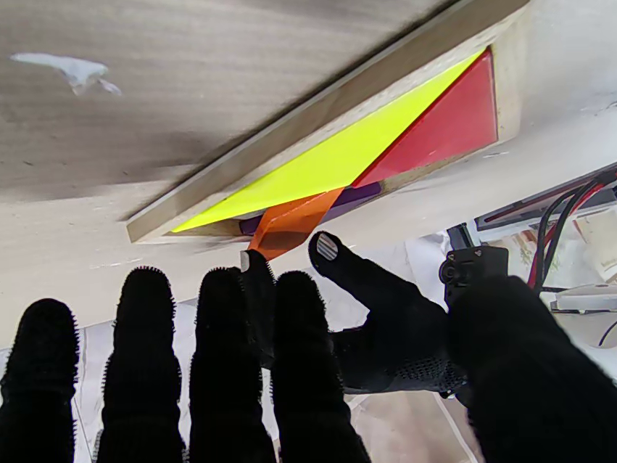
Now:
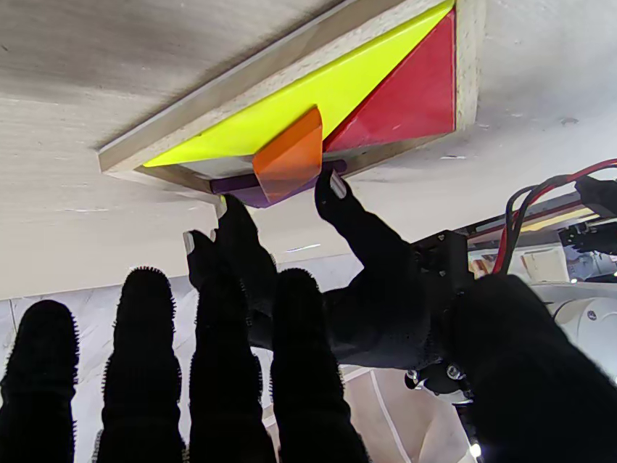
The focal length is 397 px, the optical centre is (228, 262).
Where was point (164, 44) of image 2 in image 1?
[185, 128]
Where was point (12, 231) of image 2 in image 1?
[52, 289]
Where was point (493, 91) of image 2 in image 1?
[539, 95]
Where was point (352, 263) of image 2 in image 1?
[389, 253]
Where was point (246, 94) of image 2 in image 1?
[273, 160]
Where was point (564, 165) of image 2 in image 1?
out of view
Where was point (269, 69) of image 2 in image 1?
[296, 134]
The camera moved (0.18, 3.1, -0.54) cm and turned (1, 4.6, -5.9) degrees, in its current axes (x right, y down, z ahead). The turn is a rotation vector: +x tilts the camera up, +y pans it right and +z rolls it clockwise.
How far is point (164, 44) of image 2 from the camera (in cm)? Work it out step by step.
Same point in image 1: (185, 128)
Lens distortion: small
Corrected for the turn = (185, 128) rotated by (-1, -4.6, 5.9) degrees = (167, 129)
Parallax in y = 129 - 44 = 85 px
Pixels from centre = 129 - 262 = -133 px
Depth = (focal length * move down - pixels from centre * move ahead) / parallax = (397 * 3.1 - (-133) * (-0.54)) / 85 = (1230.7 - 71.82) / 85 = 1158.88 / 85 = 13.6 cm
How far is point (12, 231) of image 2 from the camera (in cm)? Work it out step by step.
Same point in image 1: (52, 289)
Lens distortion: small
Corrected for the turn = (52, 289) rotated by (-1, -4.6, 5.9) degrees = (10, 277)
Parallax in y = 277 - 231 = 46 px
Pixels from centre = 277 - 262 = 15 px
Depth = (focal length * move down - pixels from centre * move ahead) / parallax = (397 * 3.1 - 15 * (-0.54)) / 46 = (1230.7 - (-8.1)) / 46 = 1238.8 / 46 = 26.9 cm
